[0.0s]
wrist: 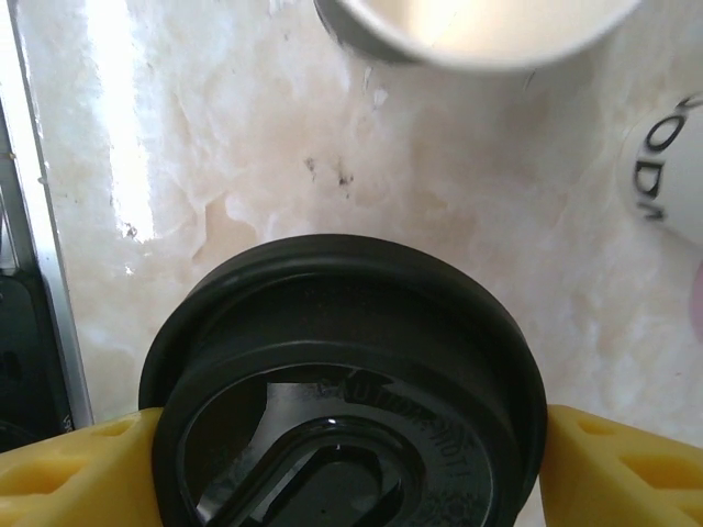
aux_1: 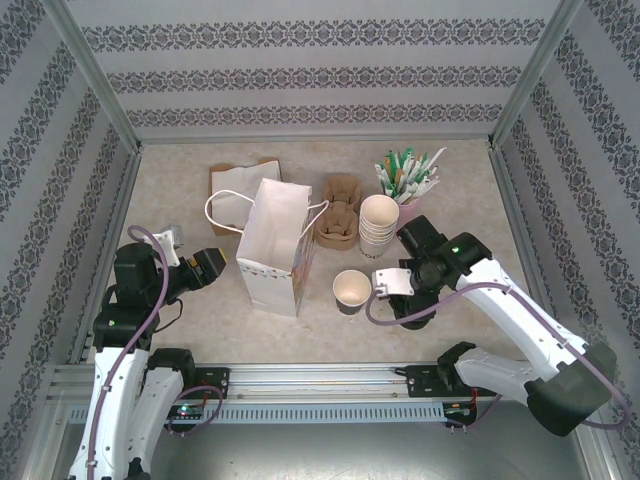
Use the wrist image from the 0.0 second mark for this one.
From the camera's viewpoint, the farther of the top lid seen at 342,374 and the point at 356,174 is the point at 356,174.
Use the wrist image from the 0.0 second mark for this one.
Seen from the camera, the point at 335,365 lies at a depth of 7 cm.
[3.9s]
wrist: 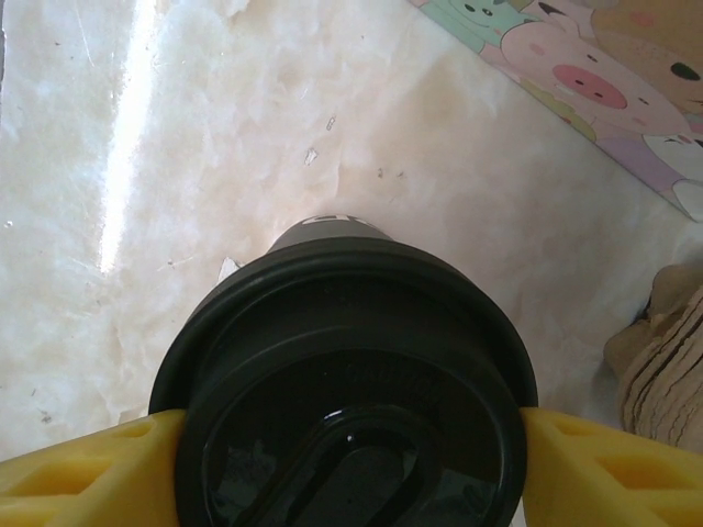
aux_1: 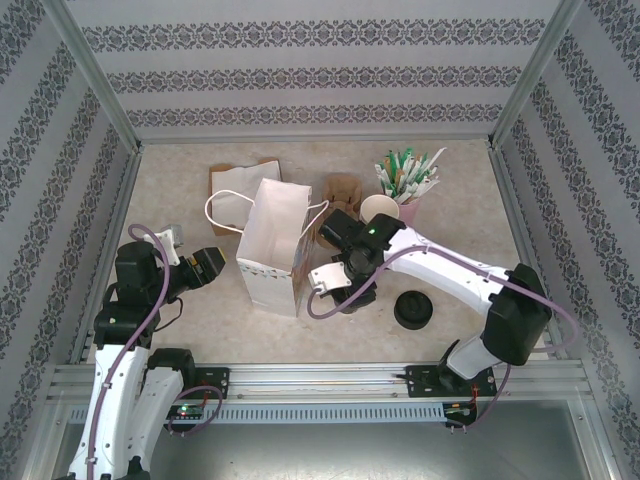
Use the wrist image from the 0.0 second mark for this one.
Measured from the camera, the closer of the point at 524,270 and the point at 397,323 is the point at 397,323.
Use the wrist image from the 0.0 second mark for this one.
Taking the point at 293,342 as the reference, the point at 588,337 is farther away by 18 cm.
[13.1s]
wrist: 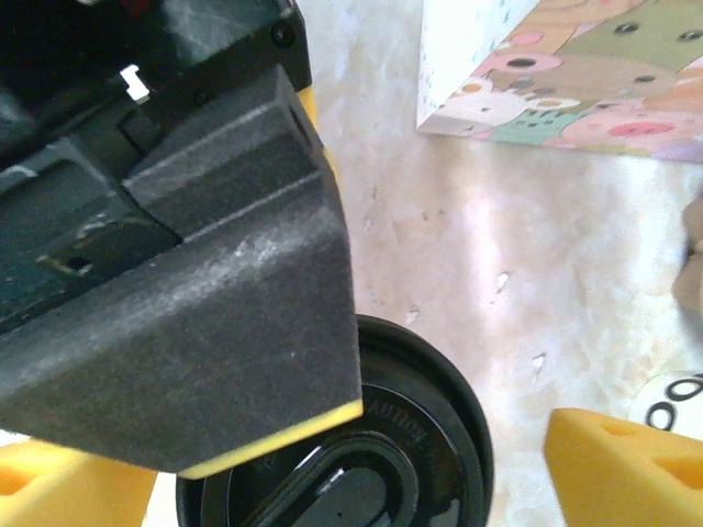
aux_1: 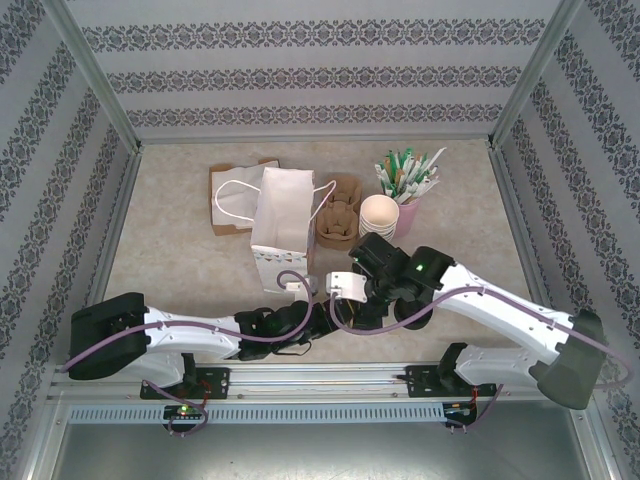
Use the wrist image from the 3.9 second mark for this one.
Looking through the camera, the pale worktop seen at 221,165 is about 18 cm away.
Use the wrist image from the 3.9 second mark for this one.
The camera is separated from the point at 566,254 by 21 cm.
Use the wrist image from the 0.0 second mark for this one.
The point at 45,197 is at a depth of 19 cm.
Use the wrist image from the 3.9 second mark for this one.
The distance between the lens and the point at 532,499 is 8 cm.
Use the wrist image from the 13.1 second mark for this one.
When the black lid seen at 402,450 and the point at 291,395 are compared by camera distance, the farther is the black lid seen at 402,450.
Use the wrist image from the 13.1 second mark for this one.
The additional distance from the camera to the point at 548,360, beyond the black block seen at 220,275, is 19 cm.
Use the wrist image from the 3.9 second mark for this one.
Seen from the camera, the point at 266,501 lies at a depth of 8 cm.
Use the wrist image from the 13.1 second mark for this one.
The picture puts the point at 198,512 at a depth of 12 cm.
